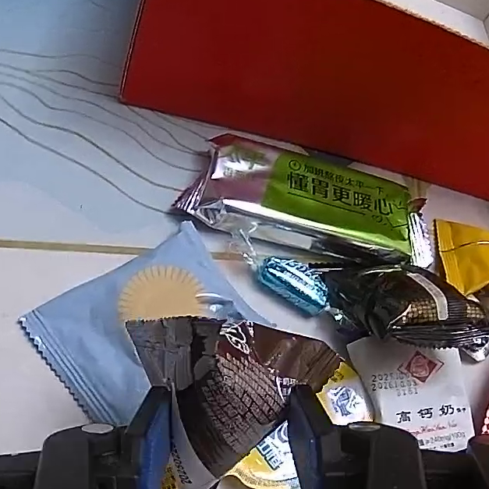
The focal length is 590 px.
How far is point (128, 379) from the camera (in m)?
0.219
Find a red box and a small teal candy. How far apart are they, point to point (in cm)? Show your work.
Red box: at (363, 62), depth: about 24.6 cm
Small teal candy: at (292, 281), depth: about 25.6 cm
Offset across the image: about 10.3 cm
Depth offset = 25.6 - 24.6 = 1.0 cm
Straight-line distance = sqrt(offset across the image^2 + depth offset^2) = sqrt(10.3^2 + 1.0^2) = 10.3 cm
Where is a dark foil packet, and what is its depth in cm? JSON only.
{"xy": [416, 309], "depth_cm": 21.8}
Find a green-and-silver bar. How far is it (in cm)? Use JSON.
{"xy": [315, 200], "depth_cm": 26.8}
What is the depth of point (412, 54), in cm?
23.5
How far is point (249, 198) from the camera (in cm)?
25.7
